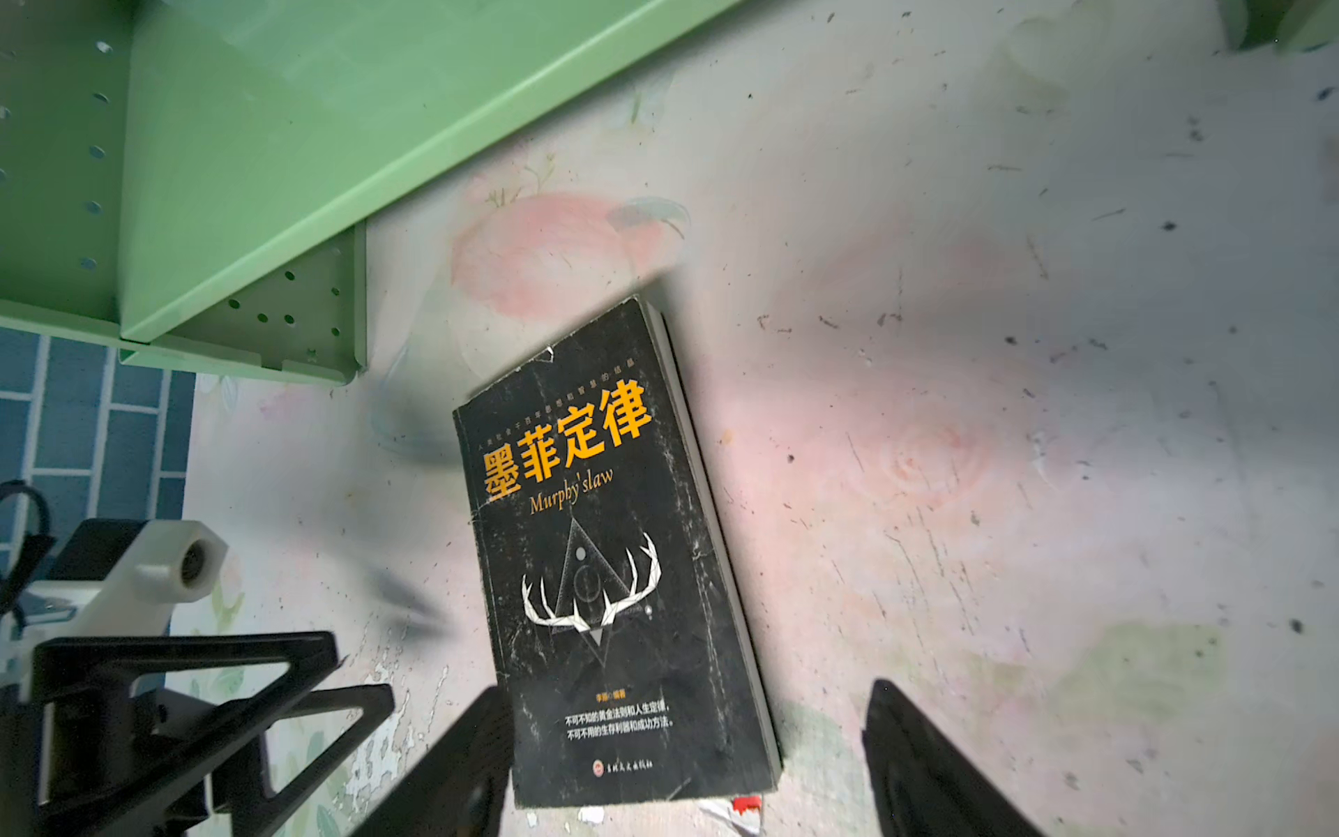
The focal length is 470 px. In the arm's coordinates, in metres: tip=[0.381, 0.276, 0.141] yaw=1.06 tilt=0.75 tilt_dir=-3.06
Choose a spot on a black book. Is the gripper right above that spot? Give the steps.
Black book: at (625, 664)
Where the gripper would land: (808, 598)
Offset right in the picture ≈ -0.084 m
Offset up in the picture ≈ -0.032 m
Picture right, in the arm's axes = (cos(yaw), sin(yaw)) = (cos(1.06), sin(1.06)) = (0.489, 0.872)
Picture up, in the arm's axes = (-sin(yaw), cos(yaw)) = (-0.872, 0.489)
Move = offset right × picture right + offset up × picture up = -0.084 × (0.489, 0.872) + (-0.032) × (-0.872, 0.489) = (-0.013, -0.089) m
New position = tip + move = (0.381, 0.276) + (-0.013, -0.089) = (0.368, 0.187) m
Length of the move = √((-0.013)² + (-0.089)²) = 0.090 m
Lined up (within 0.02 m)? 0.090 ≥ 0.02, so no
